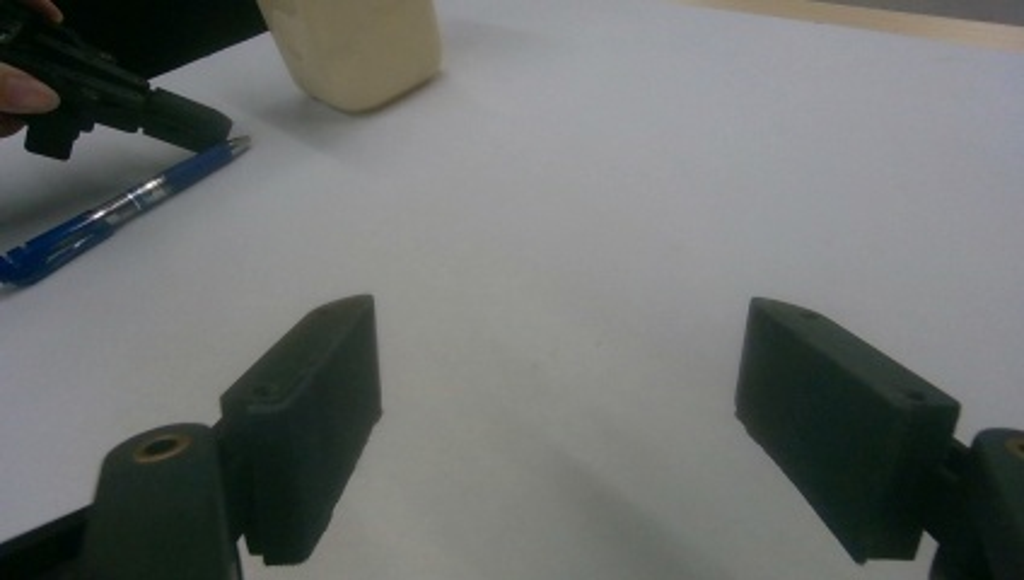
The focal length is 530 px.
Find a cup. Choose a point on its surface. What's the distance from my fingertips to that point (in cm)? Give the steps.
Where the fingertips would meet: at (552, 320), depth ≈ 11.2 cm
Cup: at (356, 44), depth ≈ 29.5 cm
Forward = object depth − fingertip depth = 29.5 − 11.2 = 18.3 cm
Right of the fingertips ≈ -9.6 cm
Down from the fingertips ≈ -14.5 cm
Straight-line distance = √(forward² + right² + down²) = √(18.3² + (-9.6)² + (-14.5)²) = 25.2 cm
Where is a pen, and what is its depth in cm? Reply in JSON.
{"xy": [32, 259], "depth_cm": 24.6}
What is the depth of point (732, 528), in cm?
13.6
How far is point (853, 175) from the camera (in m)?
0.229
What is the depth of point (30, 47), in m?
0.259
